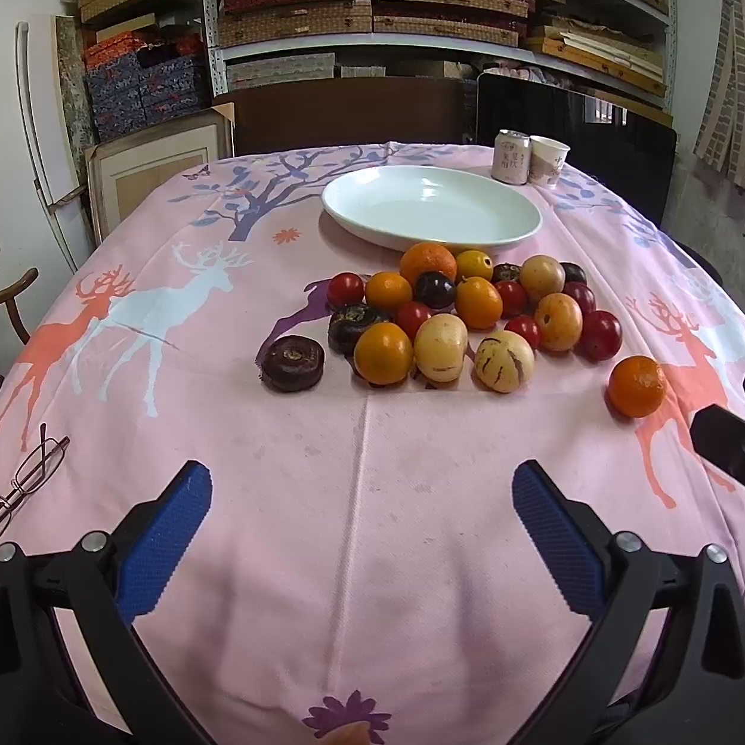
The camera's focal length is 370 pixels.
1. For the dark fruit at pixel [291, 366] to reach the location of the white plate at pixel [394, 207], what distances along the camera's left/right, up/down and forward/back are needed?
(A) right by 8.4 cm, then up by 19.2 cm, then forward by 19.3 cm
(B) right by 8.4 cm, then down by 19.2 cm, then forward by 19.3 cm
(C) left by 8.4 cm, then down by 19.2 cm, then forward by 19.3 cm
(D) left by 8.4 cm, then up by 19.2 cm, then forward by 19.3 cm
A
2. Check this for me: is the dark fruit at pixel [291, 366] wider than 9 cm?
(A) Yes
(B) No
B
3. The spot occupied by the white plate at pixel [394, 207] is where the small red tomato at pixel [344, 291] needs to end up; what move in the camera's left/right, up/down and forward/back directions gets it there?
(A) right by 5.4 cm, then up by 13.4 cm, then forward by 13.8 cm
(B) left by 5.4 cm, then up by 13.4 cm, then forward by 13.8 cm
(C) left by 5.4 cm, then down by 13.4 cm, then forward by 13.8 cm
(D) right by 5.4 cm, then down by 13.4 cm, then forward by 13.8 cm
A
